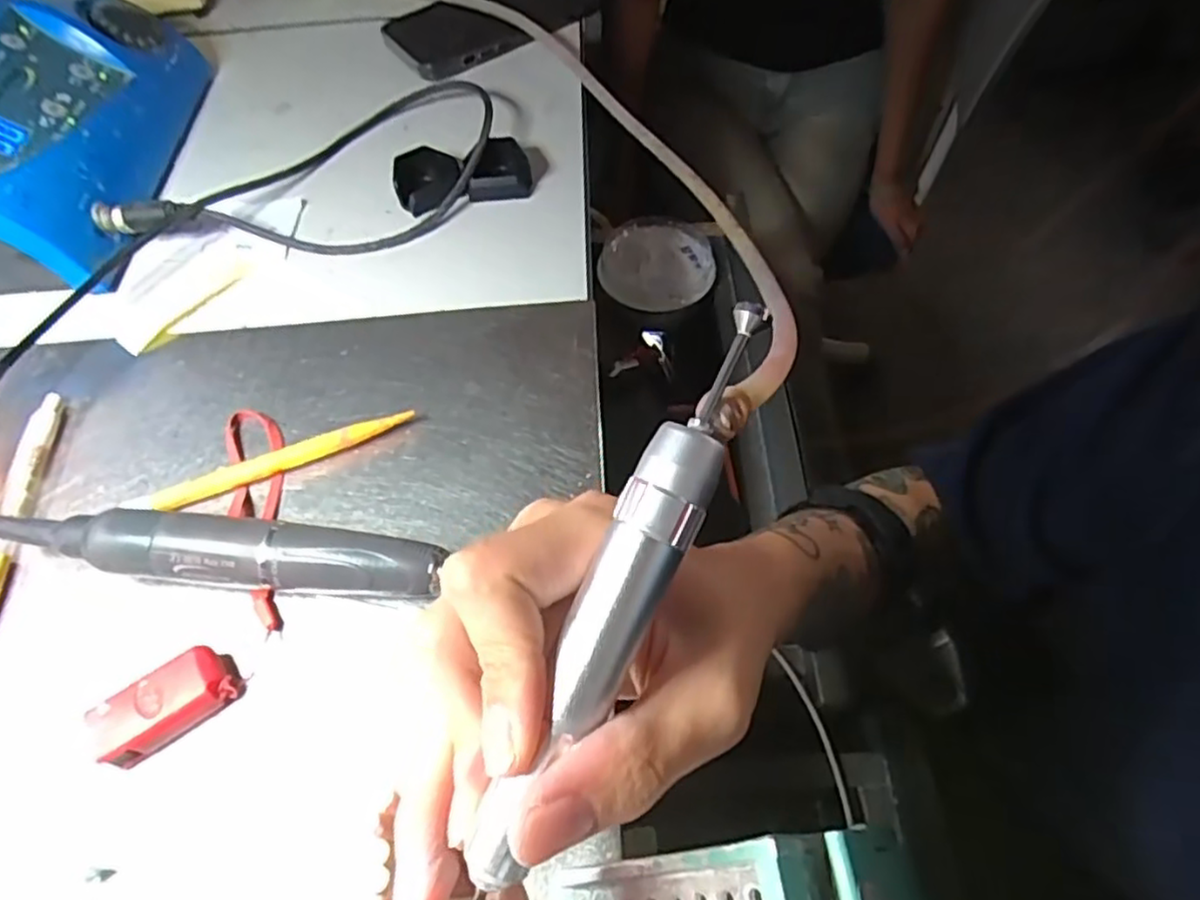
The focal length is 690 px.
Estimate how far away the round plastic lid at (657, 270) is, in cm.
51.1
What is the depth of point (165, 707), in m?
0.240
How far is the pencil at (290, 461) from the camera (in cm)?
30.8
